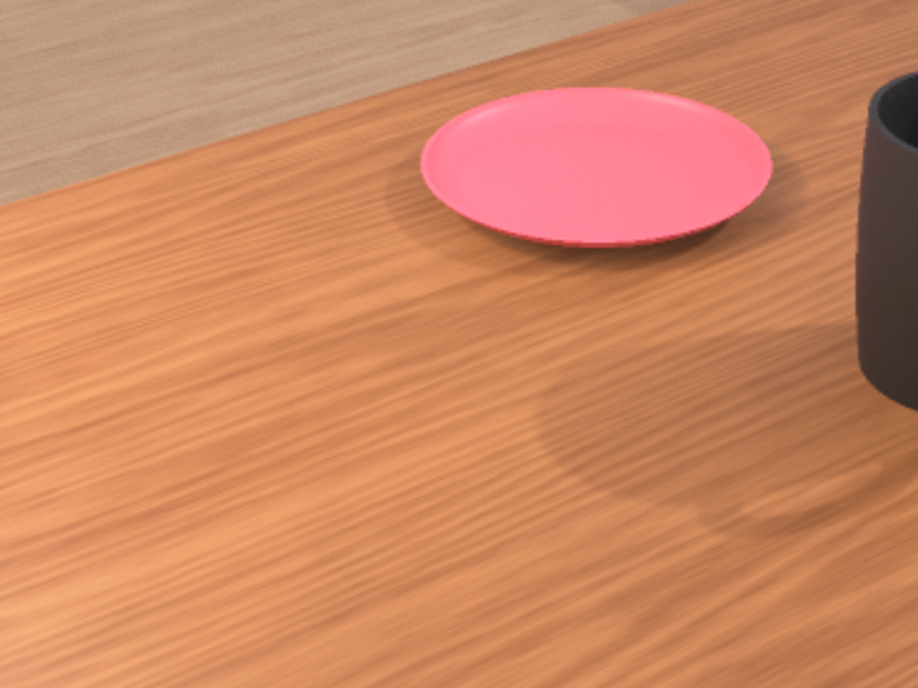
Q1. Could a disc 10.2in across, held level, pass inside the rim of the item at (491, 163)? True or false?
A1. False

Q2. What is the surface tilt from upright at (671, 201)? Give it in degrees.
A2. 90

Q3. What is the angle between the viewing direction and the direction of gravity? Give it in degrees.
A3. 58

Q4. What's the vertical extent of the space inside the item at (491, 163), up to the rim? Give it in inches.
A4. 0.4

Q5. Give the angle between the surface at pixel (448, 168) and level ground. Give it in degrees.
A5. 28

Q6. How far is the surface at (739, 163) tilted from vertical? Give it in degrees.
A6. 62

